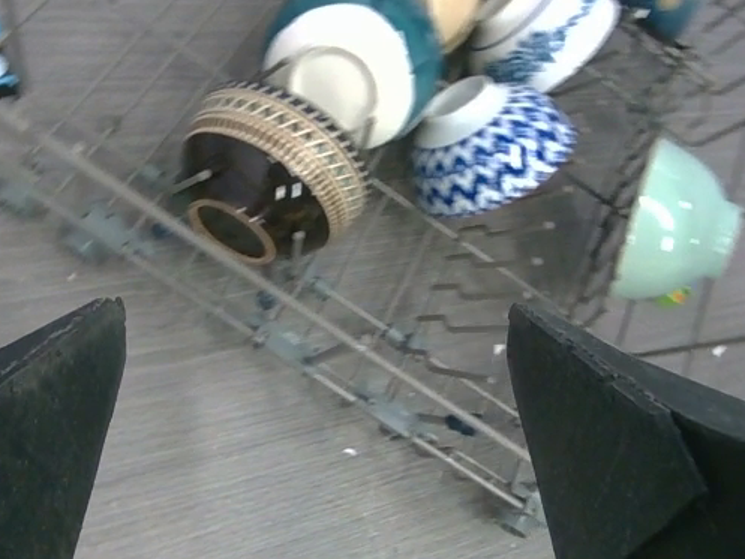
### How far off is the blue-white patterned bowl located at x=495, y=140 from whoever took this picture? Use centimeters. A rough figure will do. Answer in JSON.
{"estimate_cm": 40}

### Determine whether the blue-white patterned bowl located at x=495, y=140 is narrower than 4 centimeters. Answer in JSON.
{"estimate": false}

